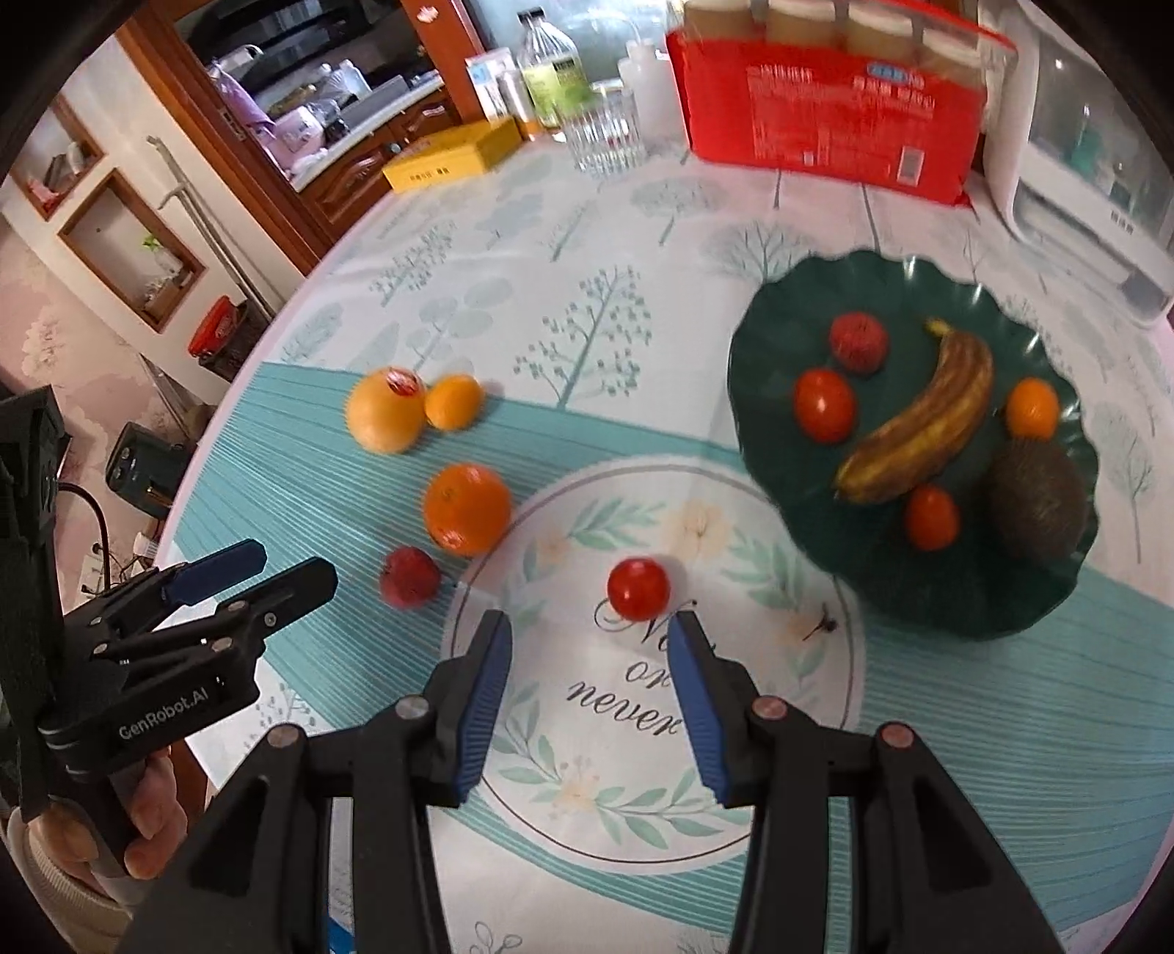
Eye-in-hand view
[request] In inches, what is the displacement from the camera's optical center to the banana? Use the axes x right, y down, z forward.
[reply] (5.9, -1.4, 6.2)
